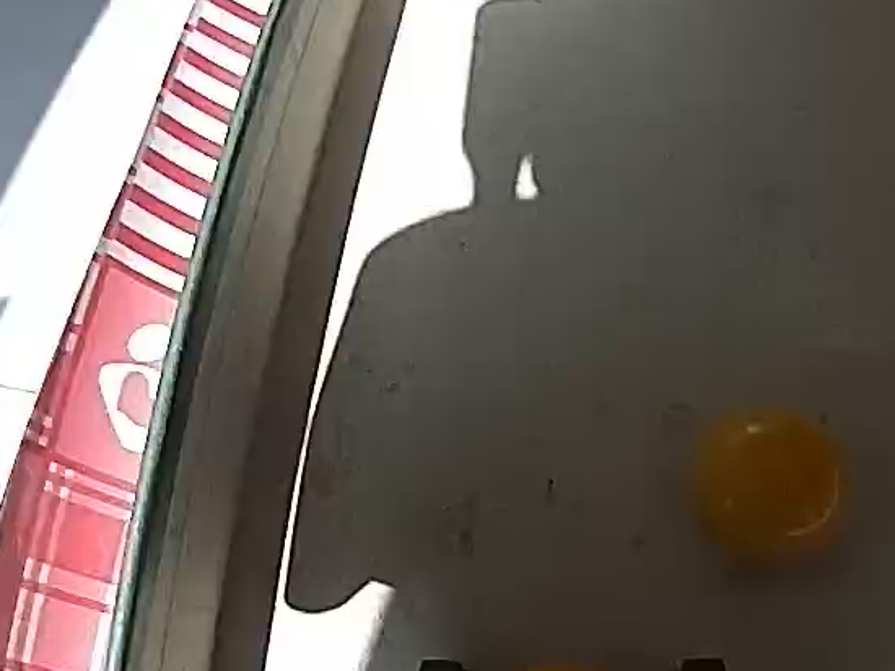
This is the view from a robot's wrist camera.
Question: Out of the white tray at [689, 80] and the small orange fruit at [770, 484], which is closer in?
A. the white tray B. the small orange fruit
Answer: B

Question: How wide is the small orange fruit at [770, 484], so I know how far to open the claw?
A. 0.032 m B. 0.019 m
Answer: B

